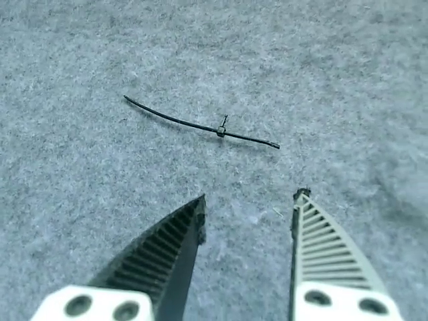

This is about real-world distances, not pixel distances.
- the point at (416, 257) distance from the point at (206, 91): 5 inches
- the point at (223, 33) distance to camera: 8 inches
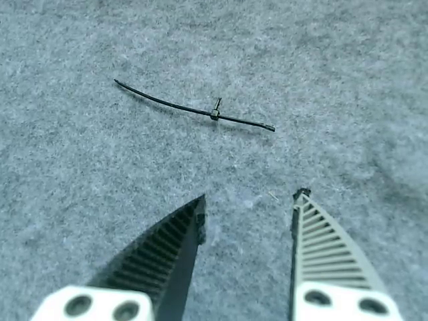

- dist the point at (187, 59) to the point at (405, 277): 6 inches
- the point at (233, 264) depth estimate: 6 inches
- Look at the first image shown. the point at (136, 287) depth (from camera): 3 inches
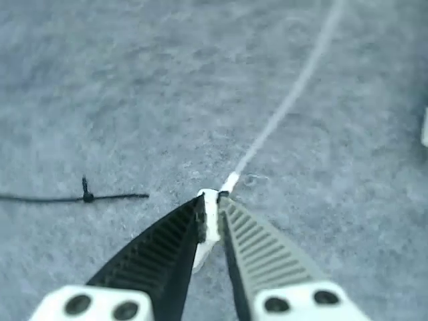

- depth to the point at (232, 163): 6 inches
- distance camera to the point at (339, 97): 6 inches
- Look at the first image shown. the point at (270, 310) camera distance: 6 inches
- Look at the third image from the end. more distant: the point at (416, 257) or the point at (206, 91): the point at (206, 91)
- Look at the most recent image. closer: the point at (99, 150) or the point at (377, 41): the point at (377, 41)
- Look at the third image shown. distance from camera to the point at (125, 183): 7 inches
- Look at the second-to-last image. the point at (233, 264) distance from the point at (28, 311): 5 inches
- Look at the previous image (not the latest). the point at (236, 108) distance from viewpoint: 7 inches
